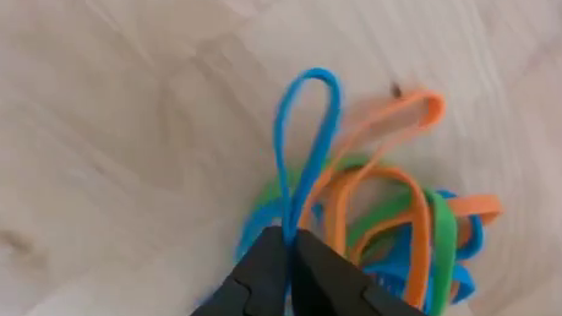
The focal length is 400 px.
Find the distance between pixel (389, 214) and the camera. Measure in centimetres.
13.7 cm
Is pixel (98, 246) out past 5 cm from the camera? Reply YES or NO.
YES
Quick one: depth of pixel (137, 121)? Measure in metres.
0.116 m
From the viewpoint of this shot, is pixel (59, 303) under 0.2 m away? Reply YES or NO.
YES
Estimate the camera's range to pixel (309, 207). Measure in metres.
0.134 m
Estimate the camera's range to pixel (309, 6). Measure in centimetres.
11.8 cm
